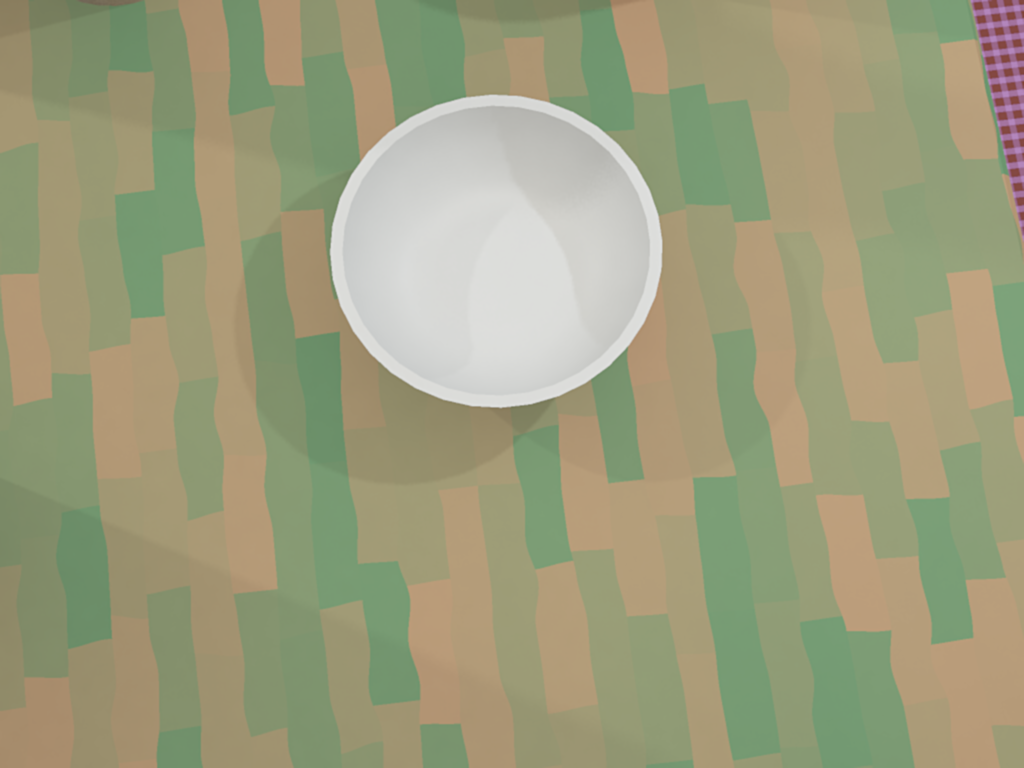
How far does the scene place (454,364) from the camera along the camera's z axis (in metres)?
0.467

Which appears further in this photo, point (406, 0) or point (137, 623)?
point (406, 0)

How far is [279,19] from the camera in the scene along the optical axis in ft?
1.651

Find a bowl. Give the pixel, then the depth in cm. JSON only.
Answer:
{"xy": [496, 251], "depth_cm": 48.0}

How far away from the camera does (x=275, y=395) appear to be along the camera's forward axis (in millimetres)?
474

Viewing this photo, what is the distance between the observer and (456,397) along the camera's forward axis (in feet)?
1.468

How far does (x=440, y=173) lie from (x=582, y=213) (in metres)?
0.039

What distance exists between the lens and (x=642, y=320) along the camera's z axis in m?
0.453

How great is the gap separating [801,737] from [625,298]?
118mm

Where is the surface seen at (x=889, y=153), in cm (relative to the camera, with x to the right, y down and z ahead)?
(10.2, -6.2, 49.2)

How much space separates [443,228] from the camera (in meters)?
0.482

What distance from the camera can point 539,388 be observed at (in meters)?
0.450

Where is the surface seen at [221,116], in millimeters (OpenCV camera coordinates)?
(-79, -73, 495)

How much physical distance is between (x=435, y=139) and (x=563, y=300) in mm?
54

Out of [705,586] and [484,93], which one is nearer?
[705,586]

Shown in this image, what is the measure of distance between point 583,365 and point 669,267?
4.5 cm

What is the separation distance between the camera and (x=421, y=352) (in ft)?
1.530
